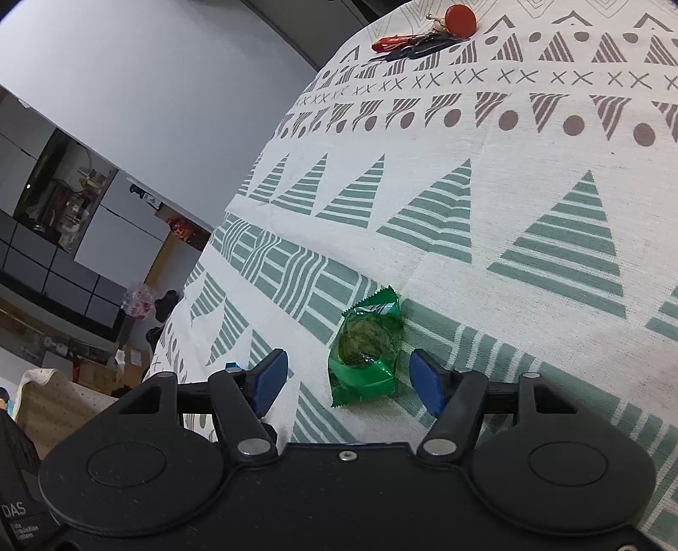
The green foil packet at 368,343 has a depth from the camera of 5.7 inches.
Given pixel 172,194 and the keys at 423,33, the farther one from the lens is pixel 172,194.
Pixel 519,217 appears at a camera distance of 5.5 inches.
